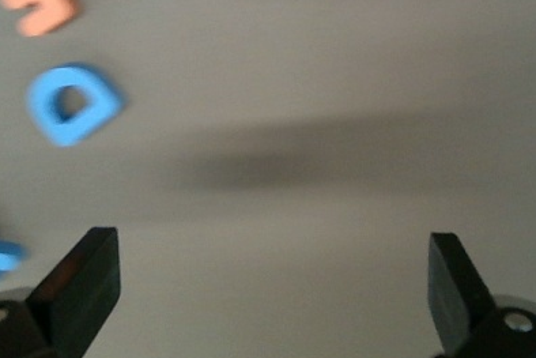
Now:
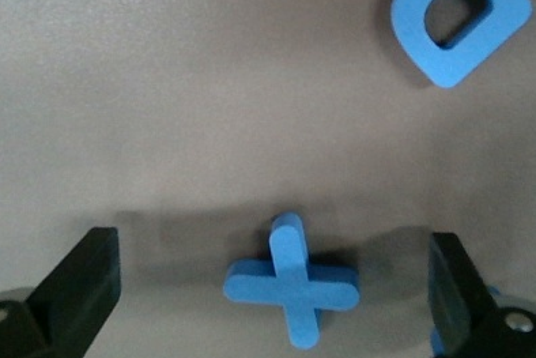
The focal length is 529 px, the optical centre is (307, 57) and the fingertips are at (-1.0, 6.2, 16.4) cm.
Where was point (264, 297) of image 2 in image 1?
out of view
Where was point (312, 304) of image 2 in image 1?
out of view
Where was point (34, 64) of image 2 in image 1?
out of view
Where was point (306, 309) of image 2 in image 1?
out of view
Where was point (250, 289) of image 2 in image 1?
out of view
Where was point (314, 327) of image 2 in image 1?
out of view
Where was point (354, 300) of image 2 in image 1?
[16, 264]
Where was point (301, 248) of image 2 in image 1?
out of view
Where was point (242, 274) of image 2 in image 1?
out of view
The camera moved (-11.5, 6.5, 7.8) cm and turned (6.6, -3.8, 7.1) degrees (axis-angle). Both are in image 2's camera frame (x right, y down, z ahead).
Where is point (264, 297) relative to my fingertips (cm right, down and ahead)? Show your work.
Match in image 1: out of view, so can't triangulate
Depth: about 14.8 cm
Right of the camera = (x - centre x) * depth / focal length = (264 - 307) * 14.8 / 529 = -1.2 cm
Down from the camera = (y - centre y) * depth / focal length = (297 - 57) * 14.8 / 529 = 6.7 cm
Offset = (right, down, depth) - fingertips = (-1.2, 6.7, 14.8) - (-1.0, 6.2, 16.4) = (-0.2, 0.5, -1.6) cm
Would closing now pinch that exact spot? yes
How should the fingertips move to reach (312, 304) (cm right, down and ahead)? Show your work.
Match in image 1: out of view, so can't triangulate
Depth: about 14.7 cm
Right of the camera = (x - centre x) * depth / focal length = (312 - 307) * 14.7 / 529 = 0.1 cm
Down from the camera = (y - centre y) * depth / focal length = (304 - 57) * 14.7 / 529 = 6.9 cm
Offset = (right, down, depth) - fingertips = (0.1, 6.9, 14.7) - (-1.0, 6.2, 16.4) = (1.1, 0.7, -1.7) cm
Would closing now pinch that exact spot? yes
